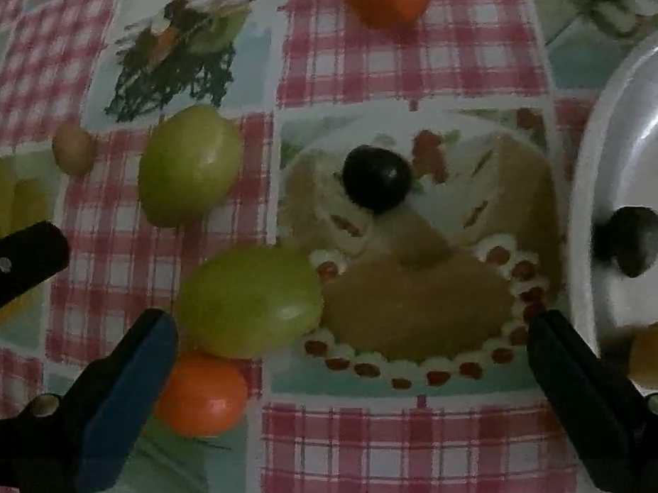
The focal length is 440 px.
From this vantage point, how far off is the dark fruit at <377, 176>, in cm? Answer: 15.5 cm or so.
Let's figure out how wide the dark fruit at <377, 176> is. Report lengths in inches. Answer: About 1.0 in.
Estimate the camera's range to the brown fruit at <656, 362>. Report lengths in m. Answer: I'd estimate 0.115 m.
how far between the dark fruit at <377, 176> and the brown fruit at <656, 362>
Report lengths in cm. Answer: ~12.3 cm
